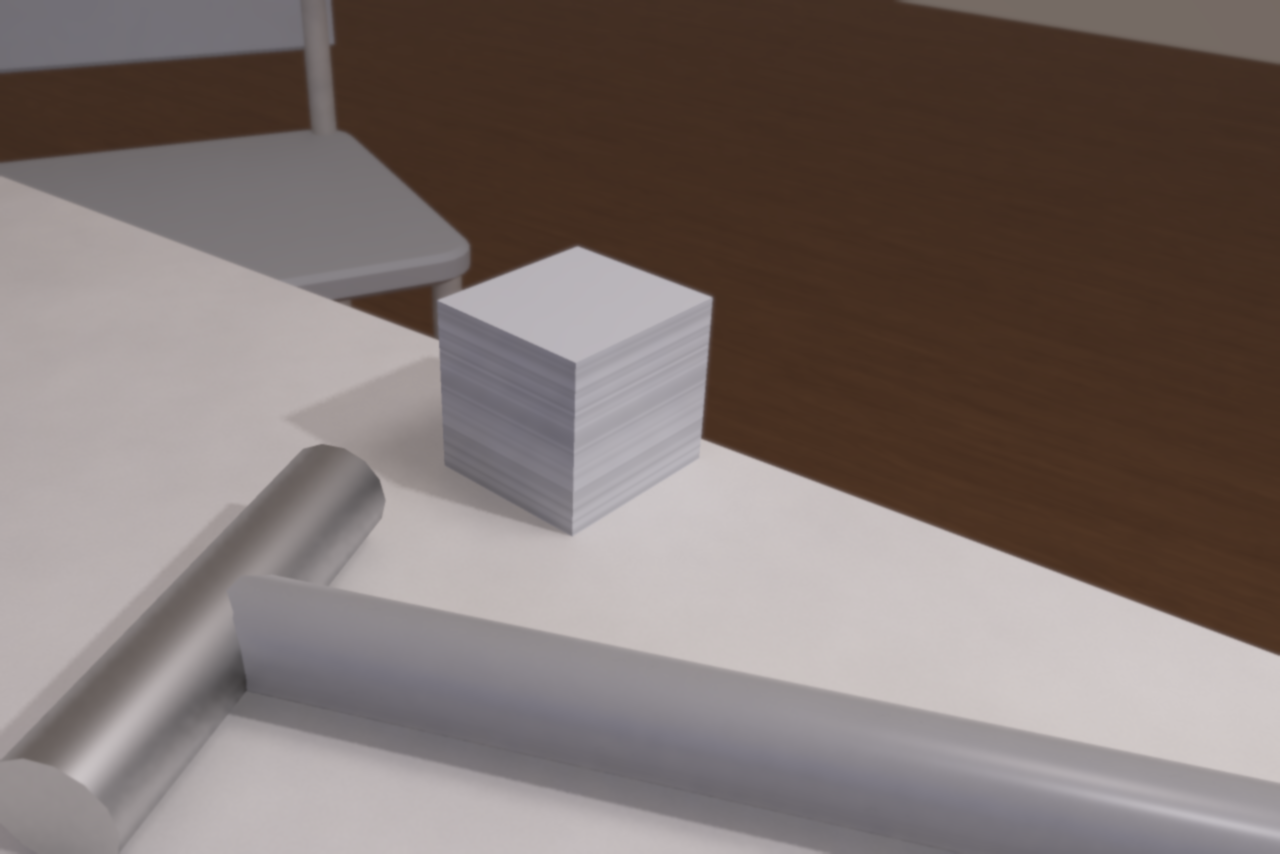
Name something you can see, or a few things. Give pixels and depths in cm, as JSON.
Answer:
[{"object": "block", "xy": [573, 384], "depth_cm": 29.4}]

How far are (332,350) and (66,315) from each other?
96 mm

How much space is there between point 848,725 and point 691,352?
0.13 meters

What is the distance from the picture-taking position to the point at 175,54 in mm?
1288

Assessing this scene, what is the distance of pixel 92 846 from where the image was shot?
0.22 m

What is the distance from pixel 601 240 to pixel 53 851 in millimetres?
2205

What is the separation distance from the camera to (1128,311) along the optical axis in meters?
2.20

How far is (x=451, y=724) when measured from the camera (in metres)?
0.24

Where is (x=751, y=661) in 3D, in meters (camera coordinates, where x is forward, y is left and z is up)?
(0.278, -0.026, -0.054)

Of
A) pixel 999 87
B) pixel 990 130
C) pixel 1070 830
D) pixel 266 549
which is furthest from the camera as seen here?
pixel 999 87

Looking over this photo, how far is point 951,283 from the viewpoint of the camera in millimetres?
2273

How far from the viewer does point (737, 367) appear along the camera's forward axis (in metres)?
1.94

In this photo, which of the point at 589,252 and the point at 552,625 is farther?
the point at 589,252

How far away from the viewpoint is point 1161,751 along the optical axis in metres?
0.26

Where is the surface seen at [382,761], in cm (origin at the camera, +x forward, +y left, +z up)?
(24.7, 5.3, -6.8)

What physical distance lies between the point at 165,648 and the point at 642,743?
0.310ft

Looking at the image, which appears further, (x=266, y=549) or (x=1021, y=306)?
(x=1021, y=306)

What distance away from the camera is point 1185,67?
3.87m
